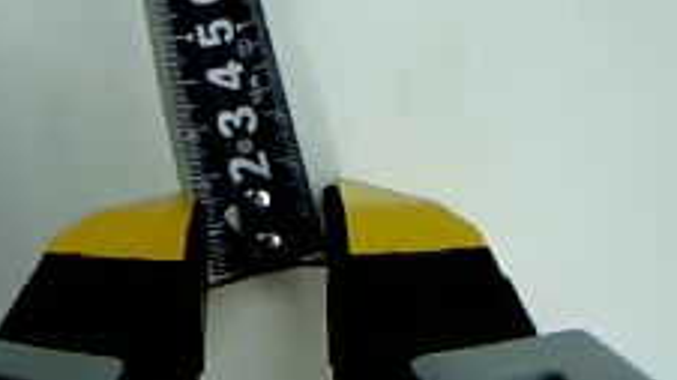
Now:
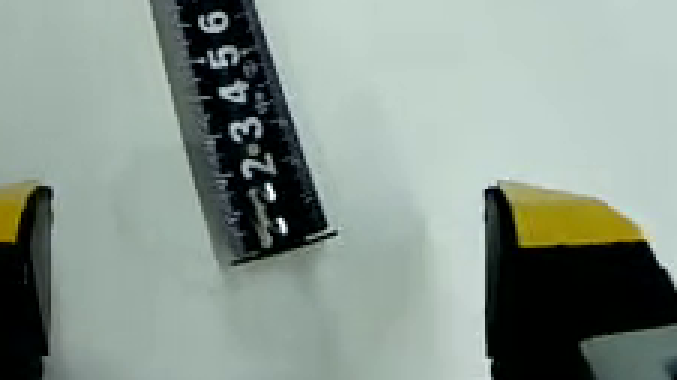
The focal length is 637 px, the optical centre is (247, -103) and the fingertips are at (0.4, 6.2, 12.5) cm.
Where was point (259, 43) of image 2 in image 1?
[256, 16]
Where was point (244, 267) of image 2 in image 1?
[225, 287]
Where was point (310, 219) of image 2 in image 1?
[305, 232]
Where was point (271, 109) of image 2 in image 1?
[267, 98]
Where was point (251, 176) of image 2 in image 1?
[241, 178]
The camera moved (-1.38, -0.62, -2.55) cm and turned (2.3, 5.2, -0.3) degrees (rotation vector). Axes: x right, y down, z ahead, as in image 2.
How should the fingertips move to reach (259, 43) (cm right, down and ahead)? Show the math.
Same point in image 1: (256, 16)
Lens distortion: small
With the camera's turn undone = (256, 16) rotated by (-2.3, -5.2, 0.3) degrees = (197, 43)
Shift in x = 197 - 259 = -62 px
Pixels from centre = 197 - 247 = -50 px
Depth = (focal length × move right - pixels from centre × move ahead) / shift = (637 × (-1.38) - (-50) × (-2.55)) / (-62) = (-879.06 - 127.5) / (-62) = -1006.56 / (-62) = 16.2 cm
Right of the camera = (x - centre x) × depth / focal length = (259 - 247) × 16.2 / 637 = 0.3 cm
Down from the camera = (y - centre y) × depth / focal length = (43 - (-103)) × 16.2 / 637 = 3.7 cm
From the fingertips = (right, down, depth) - fingertips = (0.3, 3.7, 16.2) - (0.4, 6.2, 12.5) = (-0.1, -2.5, 3.7) cm
Between the fingers? no
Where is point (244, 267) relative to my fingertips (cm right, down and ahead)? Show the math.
Same point in image 1: (225, 287)
Lens distortion: large, but it mostly cancels out here
With the camera's turn undone = (225, 287) rotated by (-2.3, -5.2, 0.3) degrees = (163, 326)
Shift in x = 163 - 244 = -81 px
Pixels from centre = 163 - 247 = -84 px
Depth = (focal length × move right - pixels from centre × move ahead) / shift = (637 × (-1.38) - (-84) × (-2.55)) / (-81) = (-879.06 - 214.2) / (-81) = -1093.26 / (-81) = 13.5 cm
Right of the camera ≈ -0.1 cm
Down from the camera ≈ 8.9 cm
From the fingertips = (right, down, depth) - fingertips = (-0.1, 8.9, 13.5) - (0.4, 6.2, 12.5) = (-0.5, 2.7, 1.0) cm
Between the fingers? no
